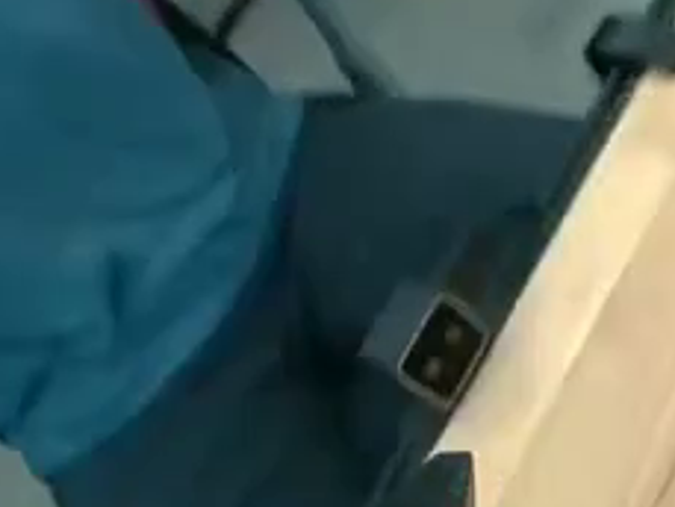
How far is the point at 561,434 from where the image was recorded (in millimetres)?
410

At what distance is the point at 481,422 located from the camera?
438 millimetres

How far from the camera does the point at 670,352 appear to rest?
39.7 cm

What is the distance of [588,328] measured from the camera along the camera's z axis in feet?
1.403

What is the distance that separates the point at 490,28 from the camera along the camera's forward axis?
175.4 centimetres

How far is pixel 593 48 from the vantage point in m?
0.500

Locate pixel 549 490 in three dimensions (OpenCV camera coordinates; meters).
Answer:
(0.092, 0.103, 0.402)

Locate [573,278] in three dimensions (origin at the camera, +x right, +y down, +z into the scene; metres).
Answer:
(0.113, 0.012, 0.445)

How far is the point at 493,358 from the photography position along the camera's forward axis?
1.476ft

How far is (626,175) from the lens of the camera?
17.87 inches

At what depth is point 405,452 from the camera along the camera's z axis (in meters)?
0.454

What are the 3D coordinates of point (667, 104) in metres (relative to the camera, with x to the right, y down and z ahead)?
(0.164, -0.075, 0.459)
